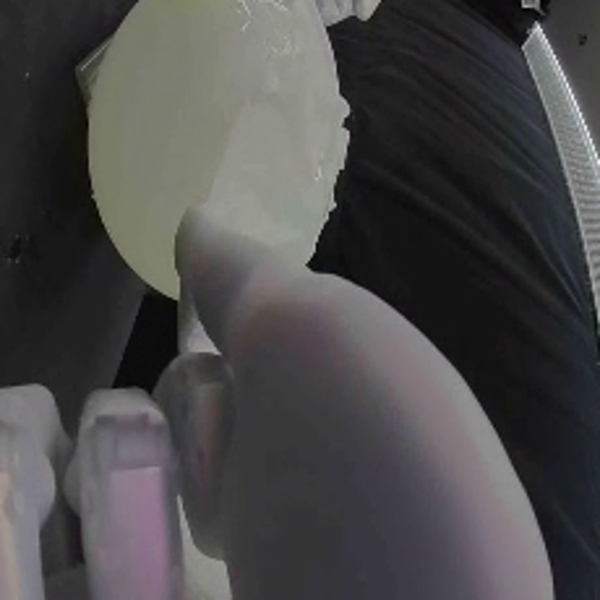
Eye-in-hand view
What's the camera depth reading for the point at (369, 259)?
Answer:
Roughly 91.1 cm.
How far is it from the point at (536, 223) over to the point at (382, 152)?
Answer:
Roughly 75.2 cm.
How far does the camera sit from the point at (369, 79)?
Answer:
Roughly 118.3 cm.
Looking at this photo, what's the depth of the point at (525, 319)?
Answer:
Roughly 106.3 cm.
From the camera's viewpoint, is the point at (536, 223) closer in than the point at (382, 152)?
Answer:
No.
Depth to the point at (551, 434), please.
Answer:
Roughly 96.0 cm.
